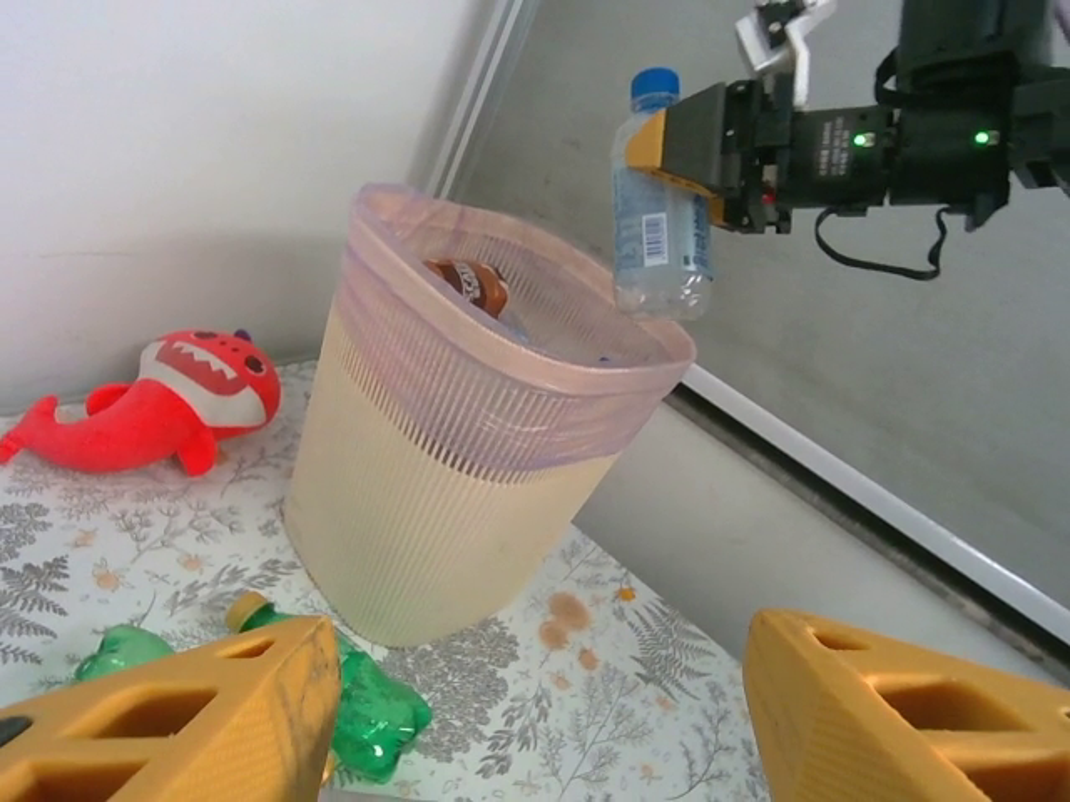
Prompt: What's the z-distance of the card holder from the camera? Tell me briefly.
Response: I can't tell, because I don't see any card holder.

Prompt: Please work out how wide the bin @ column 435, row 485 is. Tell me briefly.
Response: Around 9.2 inches, I'd say.

